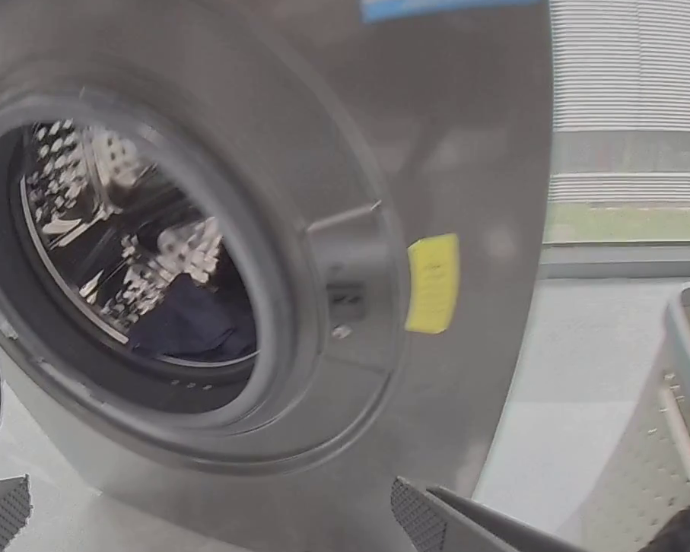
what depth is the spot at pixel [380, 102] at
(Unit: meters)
Roughly 0.157 metres.
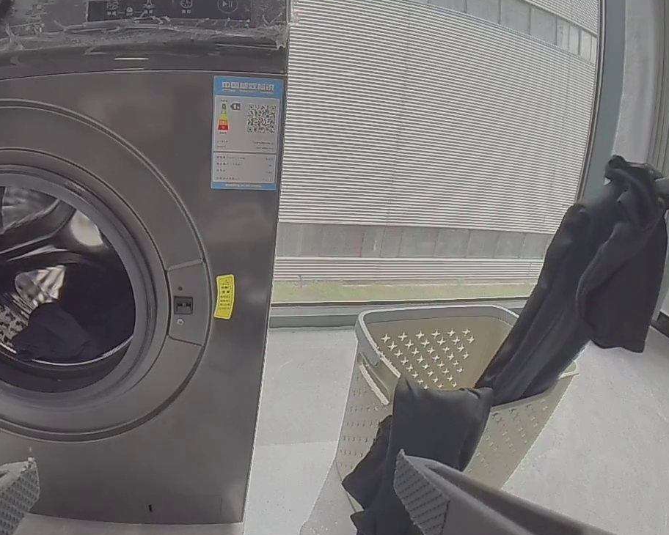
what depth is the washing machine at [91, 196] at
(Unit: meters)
Roughly 0.322 metres.
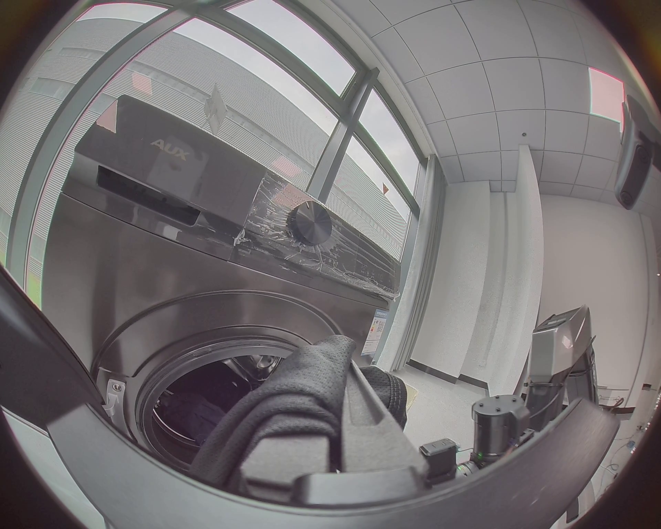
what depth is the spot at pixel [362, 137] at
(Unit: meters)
Roughly 1.319 metres.
